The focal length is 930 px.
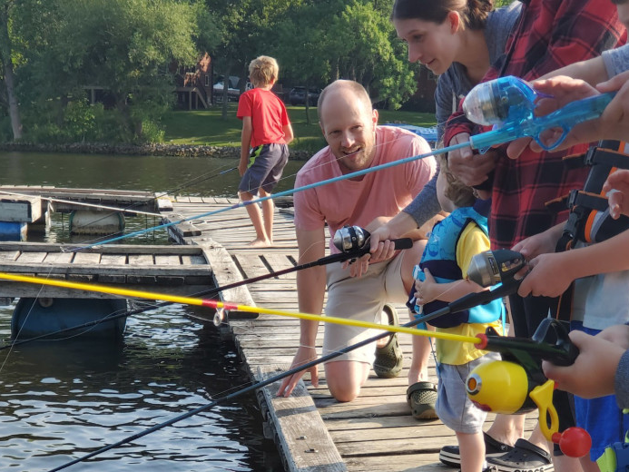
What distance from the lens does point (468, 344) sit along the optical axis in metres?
3.47

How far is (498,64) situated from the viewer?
3.09 m

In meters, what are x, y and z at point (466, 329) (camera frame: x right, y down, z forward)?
(0.59, 0.36, 3.57)

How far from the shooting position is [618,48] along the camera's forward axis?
2.25 m

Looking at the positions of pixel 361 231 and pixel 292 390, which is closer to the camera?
pixel 361 231

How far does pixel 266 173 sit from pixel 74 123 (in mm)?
39143

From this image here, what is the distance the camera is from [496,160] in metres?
2.99

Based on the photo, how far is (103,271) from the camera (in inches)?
298

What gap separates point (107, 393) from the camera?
6.98 metres

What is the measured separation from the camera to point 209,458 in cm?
567

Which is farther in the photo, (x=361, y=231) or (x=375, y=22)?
(x=375, y=22)

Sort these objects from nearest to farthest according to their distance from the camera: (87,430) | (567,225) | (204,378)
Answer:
(567,225), (87,430), (204,378)

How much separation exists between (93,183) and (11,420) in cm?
2102

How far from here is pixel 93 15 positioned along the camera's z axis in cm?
4681

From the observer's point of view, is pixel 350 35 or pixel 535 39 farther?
pixel 350 35

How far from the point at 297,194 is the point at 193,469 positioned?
1.97 m

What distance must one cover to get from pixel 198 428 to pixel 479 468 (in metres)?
3.09

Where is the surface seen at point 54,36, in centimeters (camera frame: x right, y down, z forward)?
(-1367, -1045, 4845)

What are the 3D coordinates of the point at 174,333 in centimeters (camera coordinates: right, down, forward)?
(-134, 94, 886)

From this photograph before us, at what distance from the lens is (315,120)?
160 feet

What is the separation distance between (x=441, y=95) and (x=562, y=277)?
62.7 inches

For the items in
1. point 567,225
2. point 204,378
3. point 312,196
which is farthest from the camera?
point 204,378

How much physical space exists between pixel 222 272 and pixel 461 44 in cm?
476
